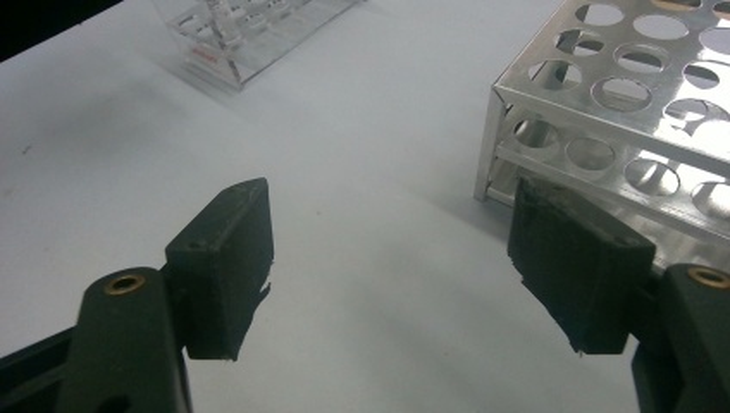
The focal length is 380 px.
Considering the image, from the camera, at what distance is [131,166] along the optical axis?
0.248m

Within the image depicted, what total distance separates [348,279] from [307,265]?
23 mm

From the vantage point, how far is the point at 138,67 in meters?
0.318

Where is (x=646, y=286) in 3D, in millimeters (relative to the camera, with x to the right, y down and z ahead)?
(54, 15, 71)

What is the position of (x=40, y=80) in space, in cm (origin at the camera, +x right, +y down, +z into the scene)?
(-28.4, -11.1, 32.6)

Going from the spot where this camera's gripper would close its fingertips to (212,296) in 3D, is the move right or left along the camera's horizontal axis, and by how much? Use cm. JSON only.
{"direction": "left", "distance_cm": 3.7}

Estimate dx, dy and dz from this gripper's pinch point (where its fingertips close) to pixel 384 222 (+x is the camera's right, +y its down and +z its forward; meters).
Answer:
(0.002, 0.002, 0.087)

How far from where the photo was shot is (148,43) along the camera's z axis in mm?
341

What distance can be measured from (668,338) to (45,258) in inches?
10.89

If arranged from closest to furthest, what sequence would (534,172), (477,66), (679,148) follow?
(679,148), (534,172), (477,66)

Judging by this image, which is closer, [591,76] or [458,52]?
[591,76]

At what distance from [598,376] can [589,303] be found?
0.097 metres

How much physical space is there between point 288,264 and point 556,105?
0.455 feet

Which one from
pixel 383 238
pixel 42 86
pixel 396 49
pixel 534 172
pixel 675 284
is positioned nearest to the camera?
pixel 675 284

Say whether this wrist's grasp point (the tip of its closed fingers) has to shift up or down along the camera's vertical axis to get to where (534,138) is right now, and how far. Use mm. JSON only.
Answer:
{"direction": "up", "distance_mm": 35}

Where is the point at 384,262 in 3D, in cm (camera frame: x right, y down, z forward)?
(1.0, 2.8, 18.6)

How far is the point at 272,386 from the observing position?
158 millimetres

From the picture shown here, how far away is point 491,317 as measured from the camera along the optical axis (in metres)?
0.164

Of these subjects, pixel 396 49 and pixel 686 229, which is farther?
pixel 396 49

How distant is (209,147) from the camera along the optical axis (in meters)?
0.250

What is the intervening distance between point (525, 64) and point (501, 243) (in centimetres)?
8.3

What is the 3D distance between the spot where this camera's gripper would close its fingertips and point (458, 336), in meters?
0.077

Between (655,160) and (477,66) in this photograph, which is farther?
(477,66)

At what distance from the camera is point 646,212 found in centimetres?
13.8

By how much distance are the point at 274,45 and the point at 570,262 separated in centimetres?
27.5

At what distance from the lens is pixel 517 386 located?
0.484 feet

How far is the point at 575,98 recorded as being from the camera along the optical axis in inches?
5.17
